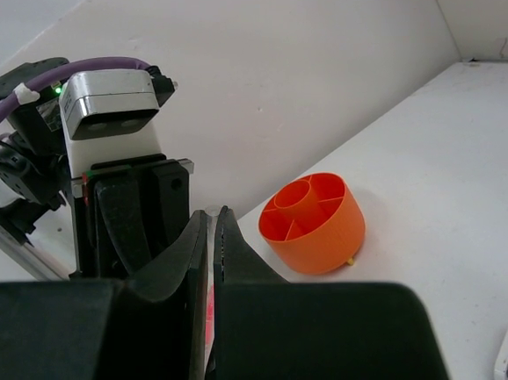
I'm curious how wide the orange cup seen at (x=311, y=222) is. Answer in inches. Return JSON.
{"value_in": 5.3}

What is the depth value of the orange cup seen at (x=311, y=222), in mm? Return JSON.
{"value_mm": 499}

